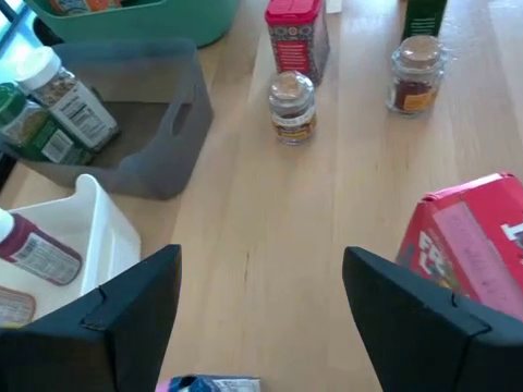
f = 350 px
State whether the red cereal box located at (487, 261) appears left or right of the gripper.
Right.
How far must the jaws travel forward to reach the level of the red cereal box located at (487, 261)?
1.8 cm.
